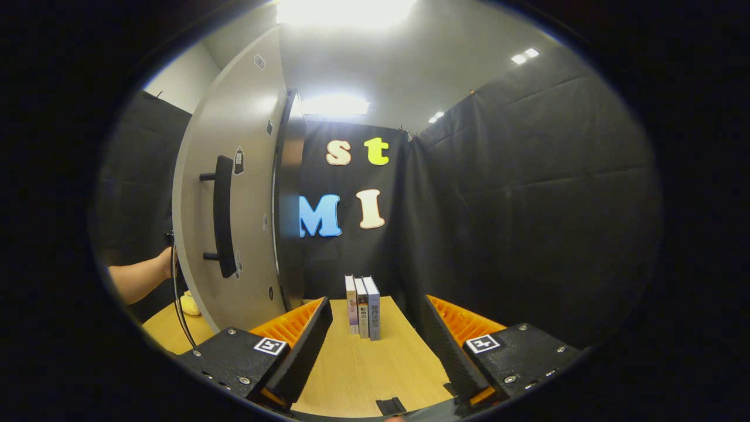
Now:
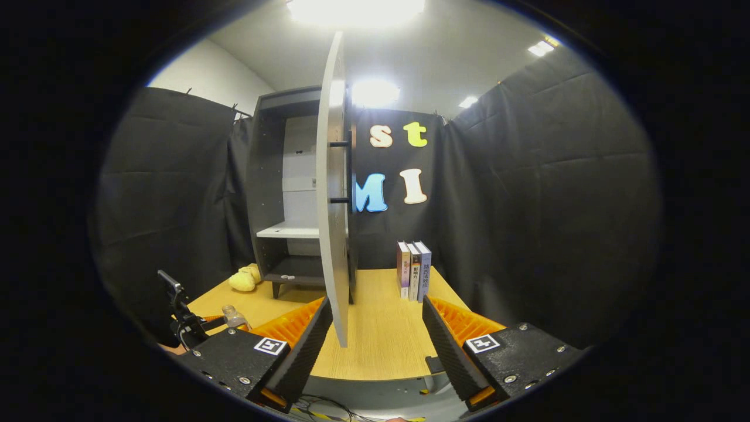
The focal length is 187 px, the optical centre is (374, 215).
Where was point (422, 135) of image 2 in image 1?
[383, 151]
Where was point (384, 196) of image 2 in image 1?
[338, 219]
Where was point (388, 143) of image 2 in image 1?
[345, 160]
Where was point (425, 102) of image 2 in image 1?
[393, 116]
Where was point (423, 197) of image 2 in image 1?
[380, 221]
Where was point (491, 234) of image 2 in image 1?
[455, 262]
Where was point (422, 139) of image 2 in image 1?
[384, 156]
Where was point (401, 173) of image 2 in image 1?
[357, 194]
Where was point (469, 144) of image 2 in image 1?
[433, 162]
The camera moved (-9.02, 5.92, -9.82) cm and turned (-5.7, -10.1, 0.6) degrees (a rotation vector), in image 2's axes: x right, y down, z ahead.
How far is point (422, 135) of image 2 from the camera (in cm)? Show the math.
Same point in image 1: (383, 151)
Lens distortion: too large to triangulate
Depth by eye ~ 133.1 cm
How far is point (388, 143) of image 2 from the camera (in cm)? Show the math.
Same point in image 1: (345, 160)
Lens distortion: too large to triangulate
Depth by eye ~ 130.5 cm
